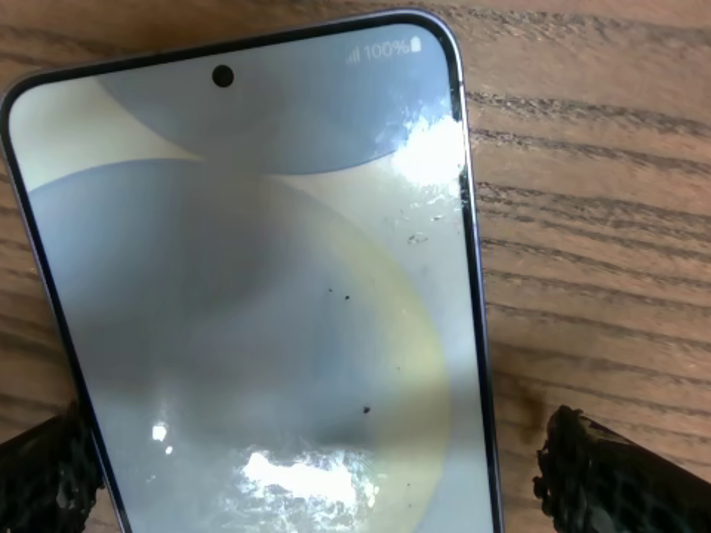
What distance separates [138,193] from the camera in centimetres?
8.3

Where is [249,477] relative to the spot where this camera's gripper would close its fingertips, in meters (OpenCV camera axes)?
(-0.015, 0.009, 0.002)

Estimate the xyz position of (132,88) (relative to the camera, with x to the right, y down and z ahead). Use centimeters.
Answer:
(-3.8, -3.0, 7.9)

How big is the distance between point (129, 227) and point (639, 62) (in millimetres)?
99

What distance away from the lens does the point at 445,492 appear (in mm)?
103

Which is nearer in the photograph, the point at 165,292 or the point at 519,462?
the point at 165,292

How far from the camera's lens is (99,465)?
0.315ft

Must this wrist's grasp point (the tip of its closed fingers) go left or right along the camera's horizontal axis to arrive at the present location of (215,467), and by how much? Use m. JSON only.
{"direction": "left", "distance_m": 0.022}

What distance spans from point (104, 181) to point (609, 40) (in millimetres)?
96

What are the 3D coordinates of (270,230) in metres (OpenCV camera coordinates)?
(-0.016, -0.007, 0.087)

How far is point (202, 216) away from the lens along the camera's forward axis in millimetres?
85

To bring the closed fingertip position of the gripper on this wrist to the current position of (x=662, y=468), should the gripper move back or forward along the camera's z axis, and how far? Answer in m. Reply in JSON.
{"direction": "back", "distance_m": 0.021}

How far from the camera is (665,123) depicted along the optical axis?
0.316 ft

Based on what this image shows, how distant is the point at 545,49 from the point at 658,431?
0.086 m

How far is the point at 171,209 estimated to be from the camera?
0.084 meters

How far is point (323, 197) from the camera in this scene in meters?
0.087

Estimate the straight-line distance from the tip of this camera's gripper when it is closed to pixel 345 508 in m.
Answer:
0.018

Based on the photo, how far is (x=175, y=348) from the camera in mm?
90

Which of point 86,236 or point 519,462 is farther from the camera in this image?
point 519,462

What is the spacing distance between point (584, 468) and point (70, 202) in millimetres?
105

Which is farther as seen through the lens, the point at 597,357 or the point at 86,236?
the point at 597,357

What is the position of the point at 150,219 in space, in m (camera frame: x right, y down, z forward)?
(-0.037, -0.008, 0.084)

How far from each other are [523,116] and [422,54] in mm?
23

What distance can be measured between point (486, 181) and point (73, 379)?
90 millimetres

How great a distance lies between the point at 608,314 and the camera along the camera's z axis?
0.103 meters
